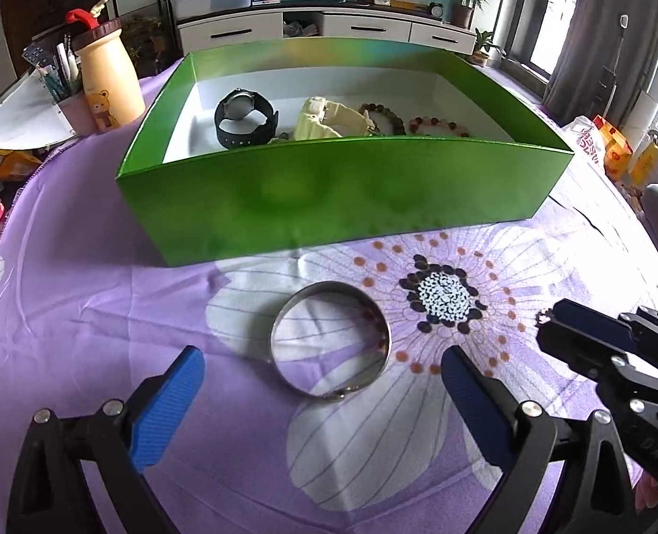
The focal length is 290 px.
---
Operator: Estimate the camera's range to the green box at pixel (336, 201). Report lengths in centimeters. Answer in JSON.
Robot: {"estimate_cm": 14.3}
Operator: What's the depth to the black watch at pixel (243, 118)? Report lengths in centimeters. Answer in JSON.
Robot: {"estimate_cm": 25.0}
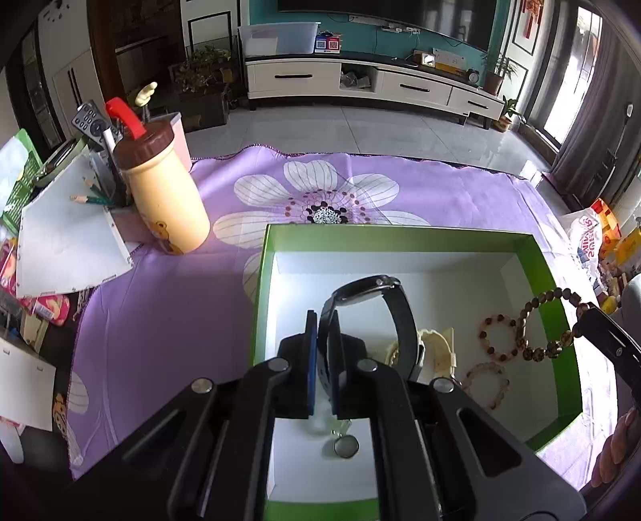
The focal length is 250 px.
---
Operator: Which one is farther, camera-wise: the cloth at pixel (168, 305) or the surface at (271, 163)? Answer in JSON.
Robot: {"estimate": "surface at (271, 163)"}
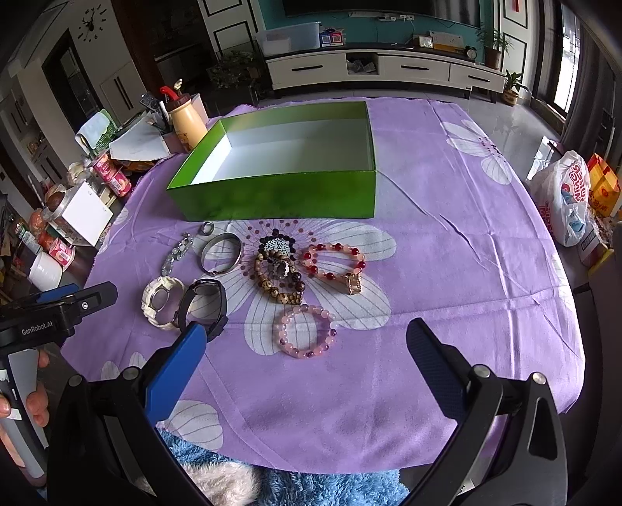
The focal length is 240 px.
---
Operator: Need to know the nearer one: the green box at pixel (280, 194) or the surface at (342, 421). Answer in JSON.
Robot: {"estimate": "surface at (342, 421)"}
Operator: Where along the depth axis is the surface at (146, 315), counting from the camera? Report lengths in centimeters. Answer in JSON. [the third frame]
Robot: {"estimate_cm": 23.0}
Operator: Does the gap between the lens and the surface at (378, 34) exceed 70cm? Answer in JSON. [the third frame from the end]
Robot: {"estimate": true}
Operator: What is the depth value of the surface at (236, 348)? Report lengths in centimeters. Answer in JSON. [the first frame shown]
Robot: {"estimate_cm": 13.7}
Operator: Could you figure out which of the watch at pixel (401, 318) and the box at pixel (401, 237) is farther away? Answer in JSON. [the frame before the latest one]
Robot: {"estimate": "box"}
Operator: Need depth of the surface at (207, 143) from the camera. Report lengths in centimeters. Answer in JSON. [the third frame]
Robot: {"estimate_cm": 36.4}
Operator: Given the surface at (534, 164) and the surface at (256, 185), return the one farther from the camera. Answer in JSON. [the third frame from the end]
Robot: {"estimate": "surface at (534, 164)"}
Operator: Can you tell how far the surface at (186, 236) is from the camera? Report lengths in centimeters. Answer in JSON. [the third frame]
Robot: {"estimate_cm": 32.6}
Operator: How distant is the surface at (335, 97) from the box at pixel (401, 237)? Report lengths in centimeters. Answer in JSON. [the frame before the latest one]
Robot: {"estimate_cm": 164.5}
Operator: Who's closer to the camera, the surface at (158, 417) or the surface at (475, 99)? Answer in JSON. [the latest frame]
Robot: {"estimate": "surface at (158, 417)"}
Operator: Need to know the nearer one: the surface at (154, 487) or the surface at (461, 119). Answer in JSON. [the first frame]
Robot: {"estimate": "surface at (154, 487)"}
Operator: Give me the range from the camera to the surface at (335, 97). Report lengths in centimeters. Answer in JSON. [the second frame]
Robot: {"estimate_cm": 145.0}
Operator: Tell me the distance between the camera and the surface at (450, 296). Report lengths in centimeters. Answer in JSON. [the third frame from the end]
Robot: {"estimate_cm": 16.1}
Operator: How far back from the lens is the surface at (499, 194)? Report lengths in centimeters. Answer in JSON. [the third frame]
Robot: {"estimate_cm": 27.7}
